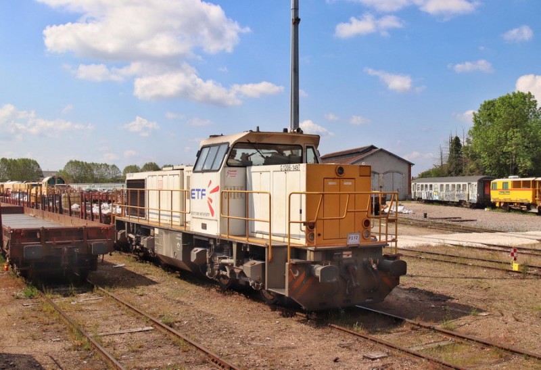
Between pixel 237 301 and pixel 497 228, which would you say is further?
pixel 497 228

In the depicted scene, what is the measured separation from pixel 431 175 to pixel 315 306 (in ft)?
241

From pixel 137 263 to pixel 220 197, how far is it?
5826mm

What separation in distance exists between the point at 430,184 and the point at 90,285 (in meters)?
42.5

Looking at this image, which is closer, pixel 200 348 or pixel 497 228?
pixel 200 348

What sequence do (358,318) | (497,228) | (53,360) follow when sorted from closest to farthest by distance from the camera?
(53,360)
(358,318)
(497,228)

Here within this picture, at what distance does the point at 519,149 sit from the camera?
169 feet

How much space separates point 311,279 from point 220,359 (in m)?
2.27

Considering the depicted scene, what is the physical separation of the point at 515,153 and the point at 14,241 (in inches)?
2113

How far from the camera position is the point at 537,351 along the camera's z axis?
20.9ft

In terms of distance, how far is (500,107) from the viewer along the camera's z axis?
54812mm

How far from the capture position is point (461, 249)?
17094 mm

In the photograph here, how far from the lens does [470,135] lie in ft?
201

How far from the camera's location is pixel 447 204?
46562mm

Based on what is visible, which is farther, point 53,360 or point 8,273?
point 8,273

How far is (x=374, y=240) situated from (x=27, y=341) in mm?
5957

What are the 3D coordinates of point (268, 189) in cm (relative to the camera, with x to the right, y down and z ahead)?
(-3, 9, 883)

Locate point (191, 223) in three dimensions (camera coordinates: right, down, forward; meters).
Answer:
(-1.79, 0.87, 10.55)

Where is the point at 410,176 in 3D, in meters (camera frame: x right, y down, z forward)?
(15.96, -1.00, 53.41)

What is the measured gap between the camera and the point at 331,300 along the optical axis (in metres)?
7.86

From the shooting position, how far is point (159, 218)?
1191 cm

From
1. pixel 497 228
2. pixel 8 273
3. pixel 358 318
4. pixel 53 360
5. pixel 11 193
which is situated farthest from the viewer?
pixel 11 193

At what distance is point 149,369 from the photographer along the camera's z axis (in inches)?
226
